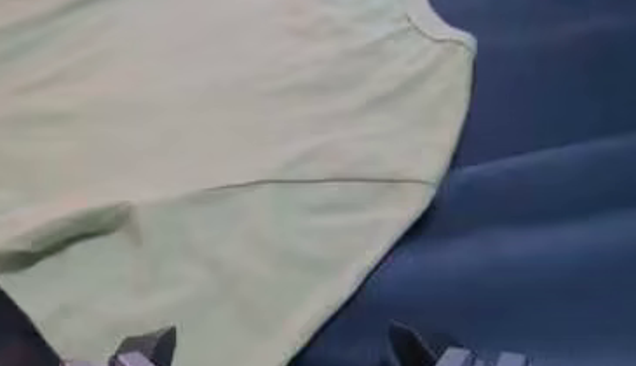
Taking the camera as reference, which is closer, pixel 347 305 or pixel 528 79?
pixel 347 305

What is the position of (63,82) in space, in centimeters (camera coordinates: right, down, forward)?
(-19.5, -7.7, 42.3)

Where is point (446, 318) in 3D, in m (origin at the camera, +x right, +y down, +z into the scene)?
(0.056, 0.059, 0.256)

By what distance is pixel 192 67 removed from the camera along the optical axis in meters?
0.42

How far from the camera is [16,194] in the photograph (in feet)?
1.08

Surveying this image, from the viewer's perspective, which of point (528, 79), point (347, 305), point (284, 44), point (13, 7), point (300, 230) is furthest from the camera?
point (13, 7)

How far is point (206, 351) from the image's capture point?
0.24 m

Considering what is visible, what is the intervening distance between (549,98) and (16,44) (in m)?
0.42

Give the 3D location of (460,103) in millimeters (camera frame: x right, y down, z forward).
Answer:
(86, -48, 365)

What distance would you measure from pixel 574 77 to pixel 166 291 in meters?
0.28

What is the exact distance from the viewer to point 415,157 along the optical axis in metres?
0.33

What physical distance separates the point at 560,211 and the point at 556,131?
0.07 meters

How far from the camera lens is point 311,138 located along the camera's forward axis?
0.35 meters

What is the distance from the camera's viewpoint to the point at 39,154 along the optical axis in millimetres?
357

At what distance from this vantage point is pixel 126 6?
20.16 inches

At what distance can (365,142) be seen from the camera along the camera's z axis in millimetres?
344

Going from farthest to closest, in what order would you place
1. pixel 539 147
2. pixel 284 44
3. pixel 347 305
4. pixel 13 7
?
1. pixel 13 7
2. pixel 284 44
3. pixel 539 147
4. pixel 347 305

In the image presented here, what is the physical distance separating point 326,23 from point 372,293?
0.26 metres

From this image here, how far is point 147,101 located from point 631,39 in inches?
12.96

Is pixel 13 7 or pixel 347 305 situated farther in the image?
pixel 13 7

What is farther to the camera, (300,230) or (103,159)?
(103,159)

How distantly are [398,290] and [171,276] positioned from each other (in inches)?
4.29

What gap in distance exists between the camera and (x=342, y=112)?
0.37 m
